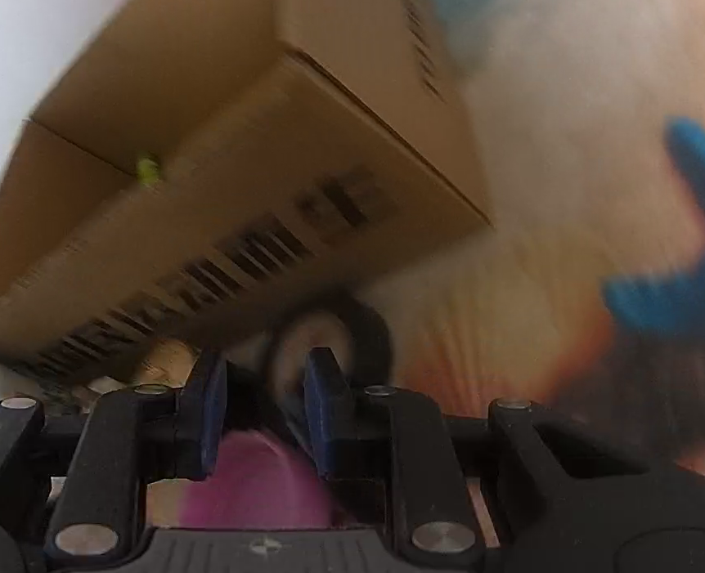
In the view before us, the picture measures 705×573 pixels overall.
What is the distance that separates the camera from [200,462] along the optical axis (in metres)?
0.093

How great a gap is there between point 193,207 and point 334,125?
2.38 inches

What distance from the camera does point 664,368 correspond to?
0.552 feet

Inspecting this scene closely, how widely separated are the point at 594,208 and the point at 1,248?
0.367m

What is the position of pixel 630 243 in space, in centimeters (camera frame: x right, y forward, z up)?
(9.4, 19.1, 1.2)

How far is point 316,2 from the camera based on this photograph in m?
0.184

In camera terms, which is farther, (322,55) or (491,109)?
(491,109)

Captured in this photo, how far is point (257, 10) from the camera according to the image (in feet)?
1.185

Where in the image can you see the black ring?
(337,335)

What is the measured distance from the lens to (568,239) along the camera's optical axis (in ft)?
0.686

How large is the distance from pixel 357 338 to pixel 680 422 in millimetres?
126

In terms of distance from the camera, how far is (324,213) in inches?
8.45

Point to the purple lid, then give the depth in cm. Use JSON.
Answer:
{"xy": [251, 482], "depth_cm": 23.6}

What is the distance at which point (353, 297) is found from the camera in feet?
0.818

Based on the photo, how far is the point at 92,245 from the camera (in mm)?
221

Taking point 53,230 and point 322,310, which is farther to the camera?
point 53,230

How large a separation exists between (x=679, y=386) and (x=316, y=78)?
139mm

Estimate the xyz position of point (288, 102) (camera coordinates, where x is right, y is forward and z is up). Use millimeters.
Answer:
(-18, 168, 52)
